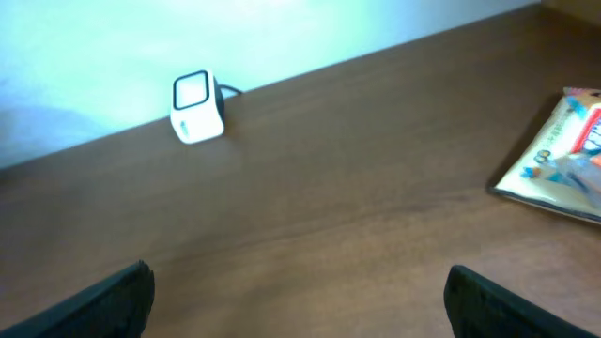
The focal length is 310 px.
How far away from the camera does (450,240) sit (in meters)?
0.325

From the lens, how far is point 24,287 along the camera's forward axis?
0.438 meters

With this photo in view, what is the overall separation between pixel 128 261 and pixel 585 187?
538mm

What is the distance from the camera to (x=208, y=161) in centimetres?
53.9

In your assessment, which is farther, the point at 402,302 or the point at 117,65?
the point at 117,65

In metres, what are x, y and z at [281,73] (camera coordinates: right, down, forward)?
(-0.037, -0.210, 0.678)

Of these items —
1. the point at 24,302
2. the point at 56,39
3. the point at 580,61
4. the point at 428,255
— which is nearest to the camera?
the point at 428,255

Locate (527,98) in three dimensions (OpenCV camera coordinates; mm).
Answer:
(341, -104, 449)

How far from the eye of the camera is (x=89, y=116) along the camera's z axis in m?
0.682

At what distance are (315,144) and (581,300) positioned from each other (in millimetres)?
353

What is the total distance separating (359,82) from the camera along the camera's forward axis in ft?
1.950

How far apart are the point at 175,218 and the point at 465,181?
0.404 meters

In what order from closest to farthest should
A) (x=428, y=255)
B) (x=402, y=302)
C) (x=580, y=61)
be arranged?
1. (x=402, y=302)
2. (x=428, y=255)
3. (x=580, y=61)

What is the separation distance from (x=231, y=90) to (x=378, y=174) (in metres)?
0.416

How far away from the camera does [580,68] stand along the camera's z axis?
18.34 inches

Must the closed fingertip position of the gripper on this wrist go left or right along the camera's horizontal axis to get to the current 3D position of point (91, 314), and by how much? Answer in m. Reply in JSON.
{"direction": "left", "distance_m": 0.046}

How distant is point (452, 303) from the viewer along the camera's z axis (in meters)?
0.091

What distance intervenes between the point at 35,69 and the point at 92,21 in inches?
6.62

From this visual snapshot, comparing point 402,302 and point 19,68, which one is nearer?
point 402,302

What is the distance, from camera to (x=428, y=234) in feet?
1.108

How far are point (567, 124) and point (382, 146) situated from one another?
214 millimetres

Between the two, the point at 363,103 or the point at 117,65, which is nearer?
the point at 363,103

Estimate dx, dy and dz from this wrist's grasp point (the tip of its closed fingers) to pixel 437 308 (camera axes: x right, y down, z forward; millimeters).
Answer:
(131, 97, 189)

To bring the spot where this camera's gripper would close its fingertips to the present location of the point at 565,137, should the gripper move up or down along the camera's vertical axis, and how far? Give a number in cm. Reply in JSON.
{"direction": "up", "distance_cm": 6.9}

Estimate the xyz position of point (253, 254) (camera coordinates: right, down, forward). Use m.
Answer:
(-0.055, 0.107, 0.377)

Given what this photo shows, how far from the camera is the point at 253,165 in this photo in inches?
19.60

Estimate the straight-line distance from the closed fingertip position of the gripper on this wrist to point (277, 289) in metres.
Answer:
0.263
